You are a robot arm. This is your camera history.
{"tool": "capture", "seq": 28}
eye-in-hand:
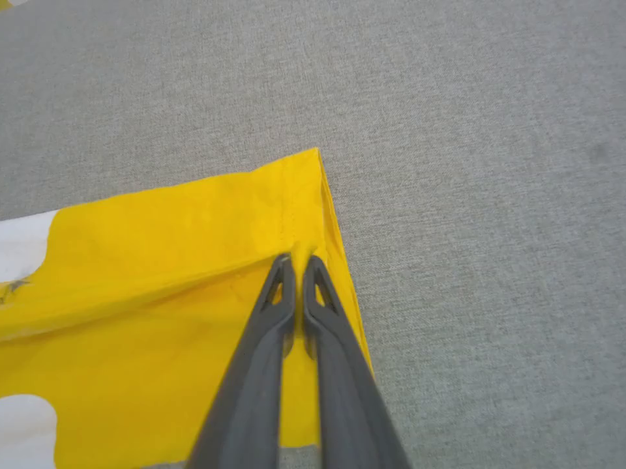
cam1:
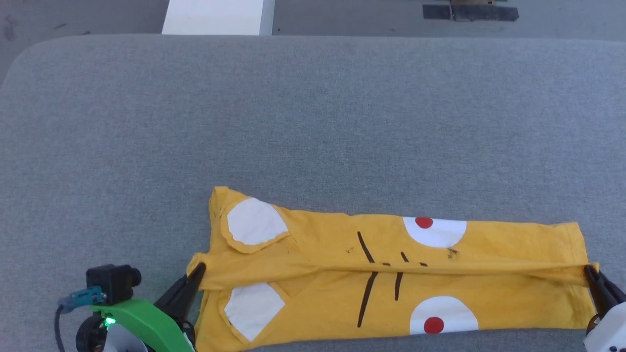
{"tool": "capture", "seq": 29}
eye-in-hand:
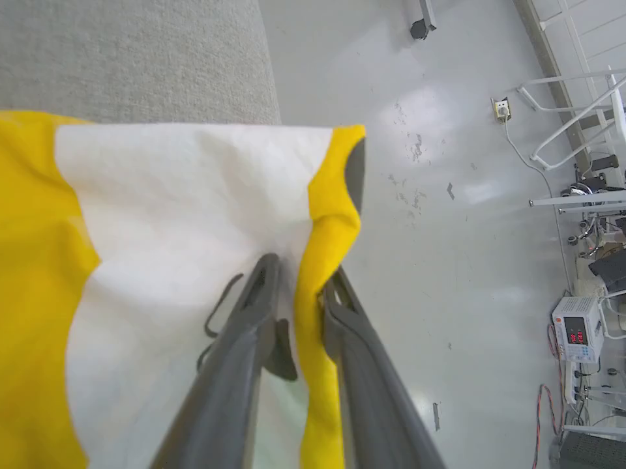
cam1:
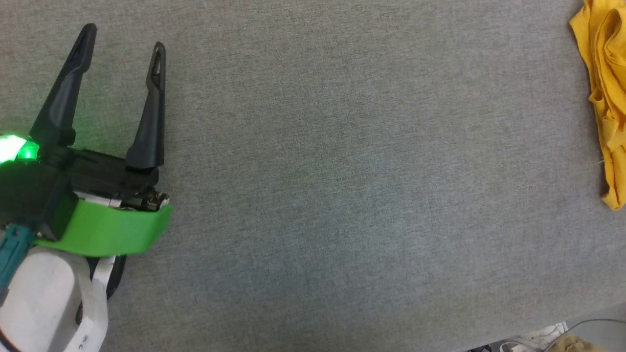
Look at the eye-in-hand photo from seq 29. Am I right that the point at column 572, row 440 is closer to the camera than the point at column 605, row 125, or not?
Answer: Yes.
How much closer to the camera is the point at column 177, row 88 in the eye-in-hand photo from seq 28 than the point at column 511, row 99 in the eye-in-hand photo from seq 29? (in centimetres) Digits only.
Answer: 162.7
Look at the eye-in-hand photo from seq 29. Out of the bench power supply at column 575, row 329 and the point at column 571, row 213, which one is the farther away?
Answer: point at column 571, row 213
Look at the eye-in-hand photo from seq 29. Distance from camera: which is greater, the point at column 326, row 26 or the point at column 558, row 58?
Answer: point at column 558, row 58
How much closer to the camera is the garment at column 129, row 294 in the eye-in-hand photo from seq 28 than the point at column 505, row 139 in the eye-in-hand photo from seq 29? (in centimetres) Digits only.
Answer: 150.6
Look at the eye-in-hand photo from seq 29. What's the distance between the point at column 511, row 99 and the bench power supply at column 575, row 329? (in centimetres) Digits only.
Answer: 120.9
